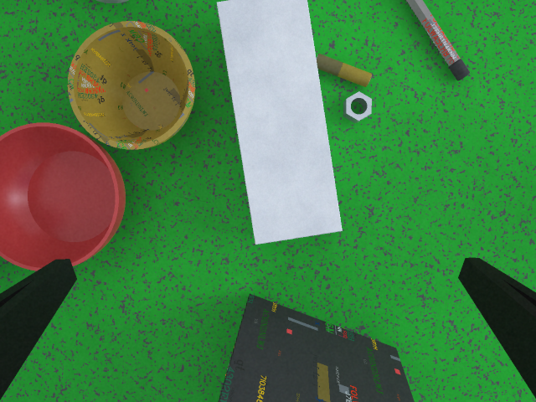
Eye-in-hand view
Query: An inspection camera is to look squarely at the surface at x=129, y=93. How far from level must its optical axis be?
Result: Approximately 90 deg.
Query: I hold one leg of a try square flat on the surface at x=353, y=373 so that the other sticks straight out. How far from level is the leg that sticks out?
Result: Approximately 19 deg.
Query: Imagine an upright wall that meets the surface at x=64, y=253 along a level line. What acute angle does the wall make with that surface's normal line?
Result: Approximately 59 deg.
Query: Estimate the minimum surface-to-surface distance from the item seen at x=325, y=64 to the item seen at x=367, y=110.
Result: Approximately 0.007 m.
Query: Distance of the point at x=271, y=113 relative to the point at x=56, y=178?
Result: Approximately 0.175 m.
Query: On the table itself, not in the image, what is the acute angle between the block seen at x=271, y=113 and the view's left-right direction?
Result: Approximately 81 deg.
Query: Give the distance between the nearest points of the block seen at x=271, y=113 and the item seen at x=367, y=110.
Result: Approximately 0.021 m.
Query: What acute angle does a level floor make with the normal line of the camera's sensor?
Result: Approximately 88 deg.
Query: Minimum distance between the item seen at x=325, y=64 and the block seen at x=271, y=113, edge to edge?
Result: Approximately 0.003 m.
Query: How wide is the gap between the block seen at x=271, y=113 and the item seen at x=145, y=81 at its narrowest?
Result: Approximately 0.023 m.
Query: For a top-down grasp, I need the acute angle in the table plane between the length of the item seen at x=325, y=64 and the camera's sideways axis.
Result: Approximately 21 deg.
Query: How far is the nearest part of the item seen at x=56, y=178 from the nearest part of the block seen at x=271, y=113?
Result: Approximately 0.086 m.
